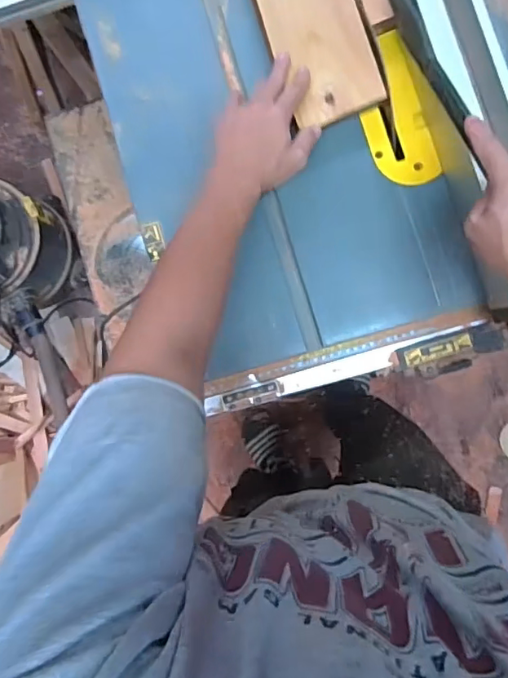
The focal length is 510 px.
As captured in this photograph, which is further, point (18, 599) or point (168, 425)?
point (168, 425)

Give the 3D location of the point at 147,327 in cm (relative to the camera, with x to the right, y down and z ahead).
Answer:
(-7.6, -0.9, 36.0)

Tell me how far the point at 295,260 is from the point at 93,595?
1.529 feet

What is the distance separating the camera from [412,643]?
28.1 centimetres

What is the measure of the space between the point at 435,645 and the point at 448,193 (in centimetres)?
49.6

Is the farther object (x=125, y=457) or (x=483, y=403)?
(x=483, y=403)

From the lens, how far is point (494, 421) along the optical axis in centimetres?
151.4

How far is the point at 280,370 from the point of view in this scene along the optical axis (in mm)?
631

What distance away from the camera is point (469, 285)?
0.607 meters

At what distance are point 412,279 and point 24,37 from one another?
100.4cm

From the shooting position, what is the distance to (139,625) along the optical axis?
219 millimetres

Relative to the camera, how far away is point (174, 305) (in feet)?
1.220

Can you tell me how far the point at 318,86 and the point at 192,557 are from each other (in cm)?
52.3

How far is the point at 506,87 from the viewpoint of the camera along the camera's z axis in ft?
1.849

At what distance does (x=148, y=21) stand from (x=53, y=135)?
1.405ft

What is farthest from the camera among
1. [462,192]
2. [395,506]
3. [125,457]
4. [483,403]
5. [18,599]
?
[483,403]

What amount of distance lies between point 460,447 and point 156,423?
1.423 m

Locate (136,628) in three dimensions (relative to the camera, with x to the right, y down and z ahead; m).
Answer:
(-0.049, 0.119, 0.218)

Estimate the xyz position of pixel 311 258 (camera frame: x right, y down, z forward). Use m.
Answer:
(0.069, -0.101, 0.626)

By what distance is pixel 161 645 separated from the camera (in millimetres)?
217

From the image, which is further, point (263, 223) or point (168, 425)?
point (263, 223)

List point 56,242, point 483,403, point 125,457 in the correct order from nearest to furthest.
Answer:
point 125,457 < point 56,242 < point 483,403

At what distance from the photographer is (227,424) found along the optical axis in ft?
4.984
